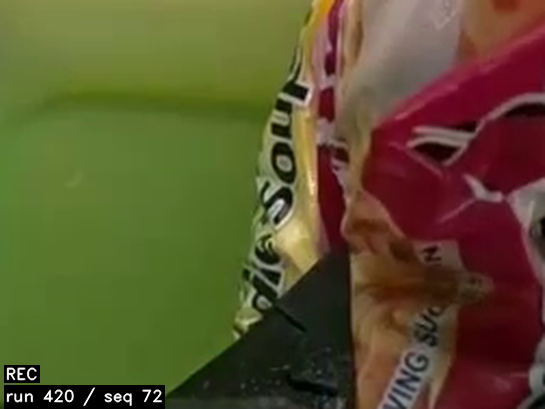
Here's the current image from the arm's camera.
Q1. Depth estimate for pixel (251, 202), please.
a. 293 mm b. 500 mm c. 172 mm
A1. c.

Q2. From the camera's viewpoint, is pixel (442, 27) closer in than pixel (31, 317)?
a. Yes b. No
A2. a.

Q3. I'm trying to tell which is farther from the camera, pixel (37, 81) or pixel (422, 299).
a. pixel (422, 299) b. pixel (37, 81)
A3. b.

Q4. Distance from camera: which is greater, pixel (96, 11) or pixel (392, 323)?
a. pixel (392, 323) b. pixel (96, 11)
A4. b.

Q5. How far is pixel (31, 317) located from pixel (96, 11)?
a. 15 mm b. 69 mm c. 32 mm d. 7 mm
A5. b.

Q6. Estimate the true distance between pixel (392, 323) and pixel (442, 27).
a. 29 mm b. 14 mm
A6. a.

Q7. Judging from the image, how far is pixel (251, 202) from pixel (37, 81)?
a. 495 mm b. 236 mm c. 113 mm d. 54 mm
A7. d.

